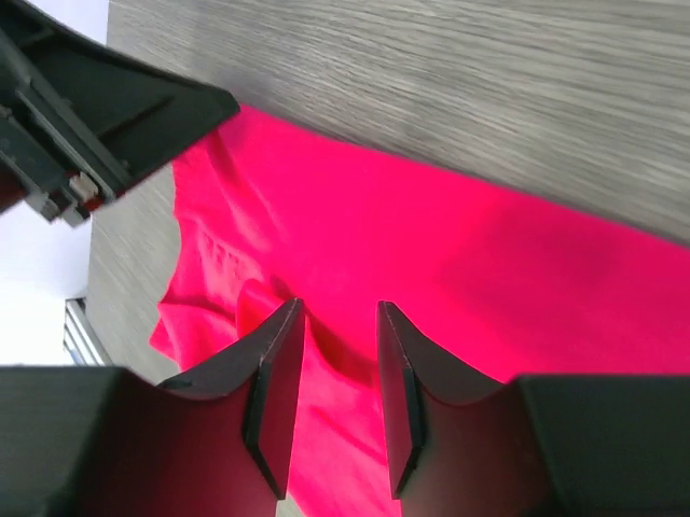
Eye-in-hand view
Operator: i need the depth for the raised wrinkle near column 259, row 307
Answer none if you can't see it.
Robot: That's 24.5 centimetres.
Operator: Where in the image can you see the red cloth? Answer none if you can't see it.
Robot: column 485, row 280
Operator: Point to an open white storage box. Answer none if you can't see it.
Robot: none
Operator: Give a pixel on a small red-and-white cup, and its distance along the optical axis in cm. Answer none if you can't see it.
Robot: none
Operator: What's the camera depth reading for the surface at column 261, row 406?
Robot: It's roughly 7.4 centimetres from the lens.
